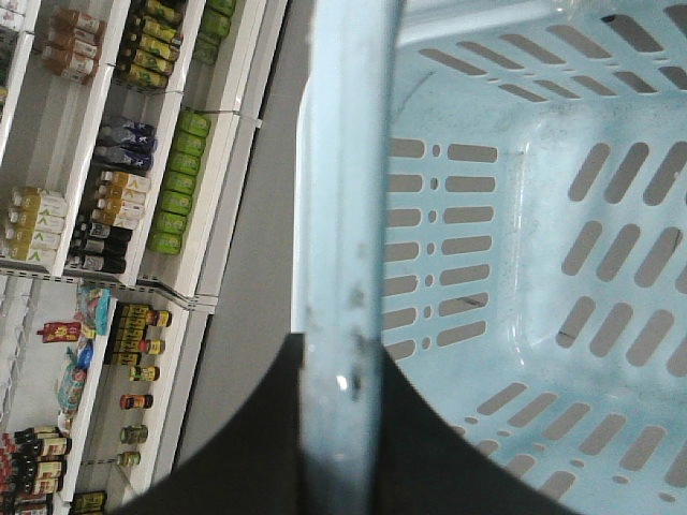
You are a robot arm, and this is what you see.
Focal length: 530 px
Operator: Could you tell me how far apart the spot at (x=626, y=493) and the basket handle at (x=350, y=193) really are? (Unit: cm)
Robot: 21.3 cm
Operator: What depth does the camera see the basket handle at (x=350, y=193) at? (Unit: cm)
Robot: 8.2 cm
Operator: Tell me whether the spot at (x=334, y=274) is closer to the camera than the spot at (x=626, y=493). Return a boolean.
Robot: true
